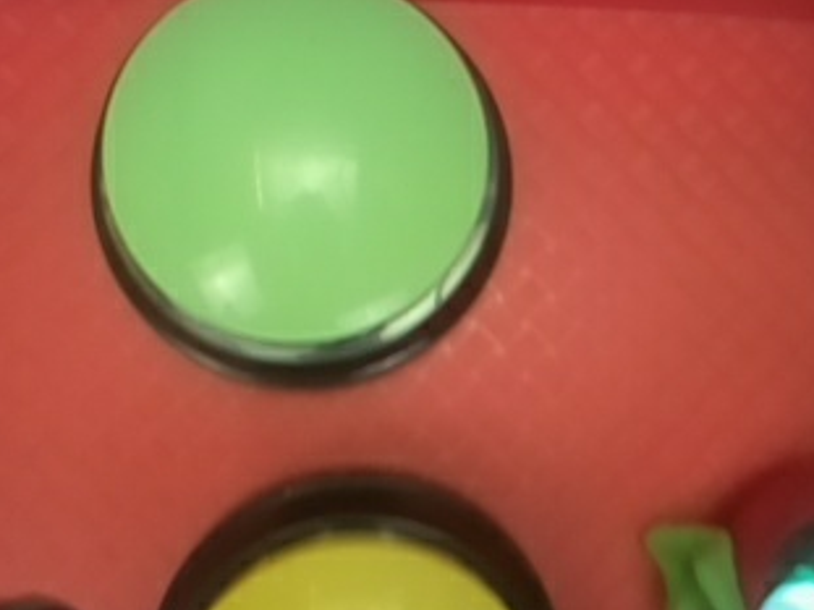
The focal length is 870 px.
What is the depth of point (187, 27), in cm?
15.4
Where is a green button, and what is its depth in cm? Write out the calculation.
Pixel: (302, 171)
Endpoints: (100, 166), (501, 166)
Size in pixels = 501 - 100 = 401 px
Actual size ≈ 7.3 cm
Distance from the camera = focal length * actual size / size in pixels = 870 * 7.3 / 401 = 15.8 cm
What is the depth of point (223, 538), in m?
0.18
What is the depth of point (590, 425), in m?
0.19
